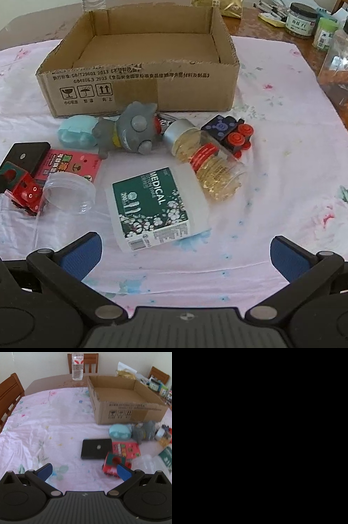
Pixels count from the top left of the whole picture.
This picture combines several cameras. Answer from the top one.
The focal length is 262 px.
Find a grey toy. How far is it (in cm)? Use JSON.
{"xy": [132, 131], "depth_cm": 26.1}
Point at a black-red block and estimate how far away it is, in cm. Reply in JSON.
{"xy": [231, 135], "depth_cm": 28.4}
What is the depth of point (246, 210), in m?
0.26
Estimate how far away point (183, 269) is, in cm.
22.4
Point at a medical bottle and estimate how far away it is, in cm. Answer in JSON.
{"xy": [157, 208], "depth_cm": 21.4}
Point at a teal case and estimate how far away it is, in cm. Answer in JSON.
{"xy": [75, 135], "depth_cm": 28.6}
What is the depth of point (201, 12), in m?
0.43
